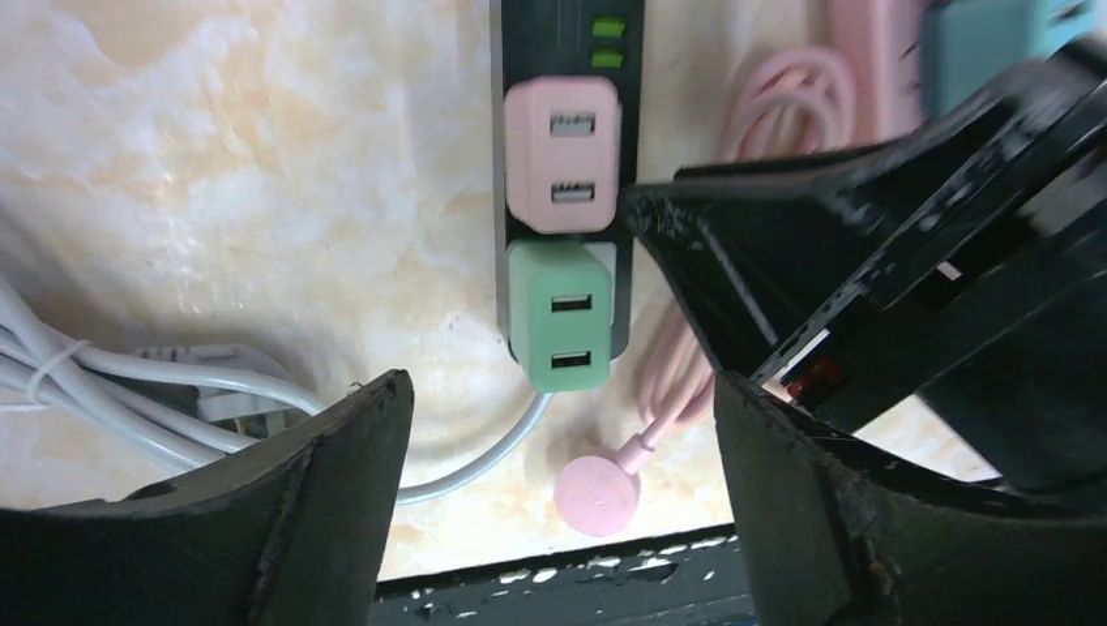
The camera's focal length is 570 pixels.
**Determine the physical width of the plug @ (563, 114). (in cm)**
I'd put it at 3.2 cm.

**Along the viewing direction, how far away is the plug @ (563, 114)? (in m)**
Maybe 0.148 m.

